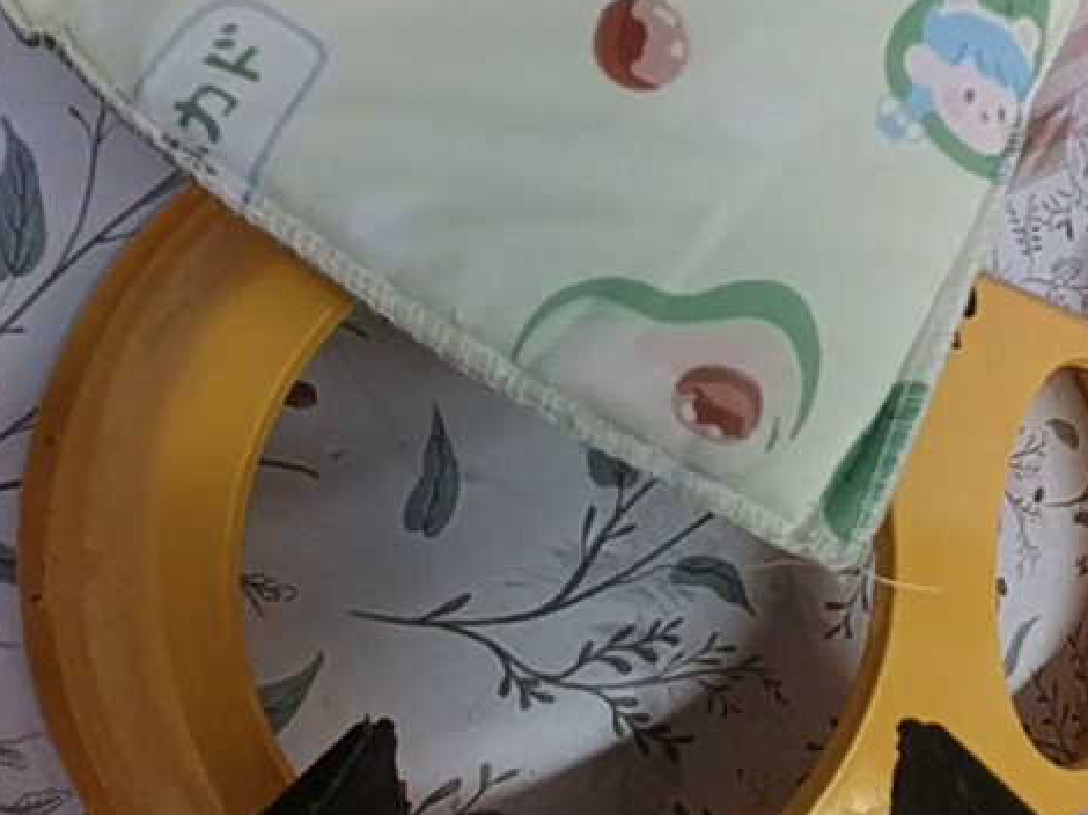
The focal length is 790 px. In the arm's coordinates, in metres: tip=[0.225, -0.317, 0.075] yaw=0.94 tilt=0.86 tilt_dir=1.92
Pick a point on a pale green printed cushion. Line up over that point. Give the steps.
Pale green printed cushion: at (644, 114)
Going straight down, the gripper lands at: (465, 687)
Gap right in the image ~ -0.001 m
Gap up in the image ~ 0.092 m
Image right, in the arm's axes = (cos(yaw), sin(yaw)) = (cos(0.94), sin(0.94)) = (0.590, 0.808)
Image up, in the arm's axes = (-sin(yaw), cos(yaw)) = (-0.808, 0.590)
Move = gap right * image right + gap up * image up = -0.001 * (0.590, 0.808) + 0.092 * (-0.808, 0.590) = (-0.075, 0.053) m
New position = tip + move = (0.225, -0.317) + (-0.075, 0.053) = (0.150, -0.264) m
Length of the move = sqrt((-0.075)**2 + 0.053**2) = 0.092 m
Lined up already (within 0.02 m)? 0.092 >= 0.02, so no
